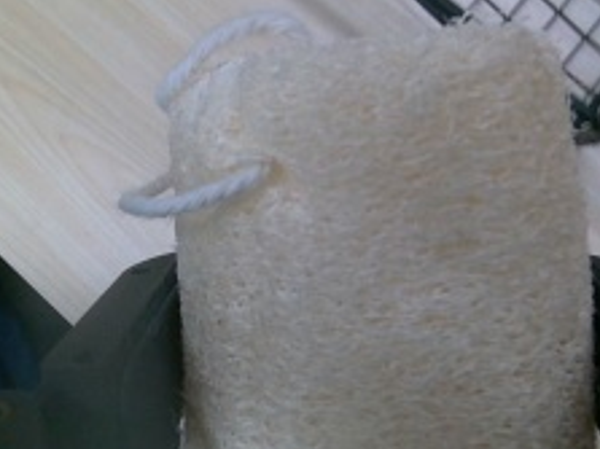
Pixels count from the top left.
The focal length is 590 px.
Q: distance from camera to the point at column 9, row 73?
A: 28.2 cm
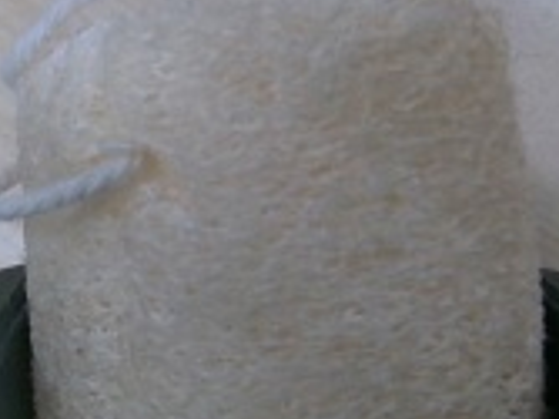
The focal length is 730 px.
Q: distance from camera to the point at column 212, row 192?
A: 7.0 cm
